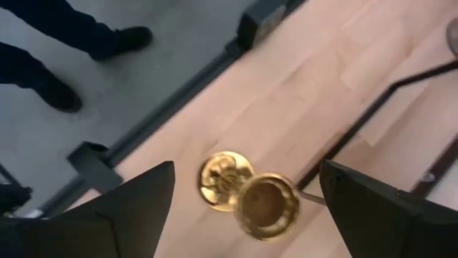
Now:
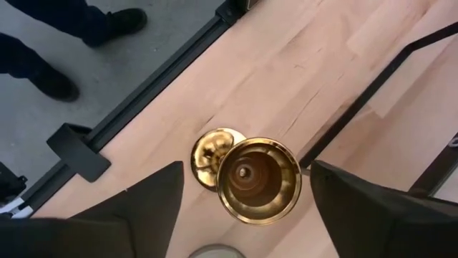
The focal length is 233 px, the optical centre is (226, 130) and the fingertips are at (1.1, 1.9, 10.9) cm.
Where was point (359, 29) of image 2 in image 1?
[352, 65]
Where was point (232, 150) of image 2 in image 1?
[250, 184]
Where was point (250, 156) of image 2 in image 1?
[261, 186]
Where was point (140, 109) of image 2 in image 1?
[152, 131]
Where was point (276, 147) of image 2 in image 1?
[283, 181]
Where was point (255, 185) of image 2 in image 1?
[262, 210]
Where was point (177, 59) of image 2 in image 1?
[188, 87]
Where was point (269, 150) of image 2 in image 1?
[277, 182]
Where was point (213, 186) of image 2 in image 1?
[216, 203]
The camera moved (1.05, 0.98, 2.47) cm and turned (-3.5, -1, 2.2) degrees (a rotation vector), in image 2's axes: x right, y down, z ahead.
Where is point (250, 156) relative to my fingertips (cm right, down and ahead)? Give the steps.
Same point in image 1: (261, 186)
Lens distortion: small
With the camera's turn undone = (261, 186) rotated by (3.5, 1, -2.2) degrees = (267, 170)
Shift in x = 267 - 250 = 17 px
Pixels from centre = 267 - 226 = 41 px
Depth = (focal length * move right - pixels from centre * move ahead) / shift = (233 * 1.05 - 41 * 2.47) / 17 = (244.65 - 101.27) / 17 = 143.38 / 17 = 8.4 cm
Right of the camera = (x - centre x) * depth / focal length = (250 - 226) * 8.4 / 233 = 0.9 cm
Down from the camera = (y - centre y) * depth / focal length = (156 - 130) * 8.4 / 233 = 0.9 cm
Offset = (right, down, depth) - fingertips = (0.9, 0.9, 8.4) - (1.1, 1.9, 10.9) = (-0.2, -1.0, -2.5) cm
Between the fingers? maybe
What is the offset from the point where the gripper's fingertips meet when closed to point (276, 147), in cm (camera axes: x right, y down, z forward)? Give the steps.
Same point in image 1: (283, 181)
Lens distortion: small
With the camera's turn undone = (283, 181) rotated by (3.5, 1, -2.2) degrees = (288, 164)
Shift in y = 164 - 147 = 17 px
Pixels from centre = 164 - 130 = 34 px
Depth = (focal length * move down - pixels from centre * move ahead) / shift = (233 * 0.98 - 34 * 2.47) / 17 = (228.34 - 83.98) / 17 = 144.36 / 17 = 8.5 cm
Right of the camera = (x - centre x) * depth / focal length = (276 - 226) * 8.5 / 233 = 1.8 cm
Down from the camera = (y - centre y) * depth / focal length = (147 - 130) * 8.5 / 233 = 0.6 cm
Offset = (right, down, depth) - fingertips = (1.8, 0.6, 8.5) - (1.1, 1.9, 10.9) = (0.7, -1.3, -2.4) cm
Between the fingers? no
